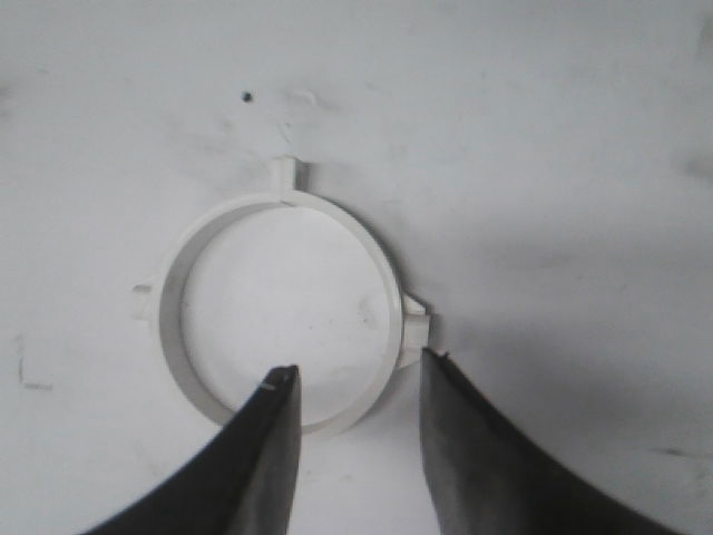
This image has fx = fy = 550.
nearest pick (the point at (599,244), the point at (62,89))	the point at (599,244)
straight-line distance the point at (62,89) to the point at (623,394)	0.32 meters
the point at (441,126) z distance from camera	0.26 meters
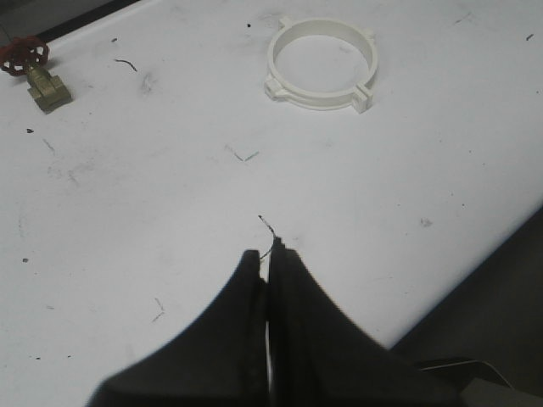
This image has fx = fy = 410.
nearest pick (the point at (283,251), the point at (166,158))	the point at (283,251)
straight-line distance the point at (288,120) to the point at (158,27)	0.21 meters
the point at (218,338) z distance from camera	0.07 meters
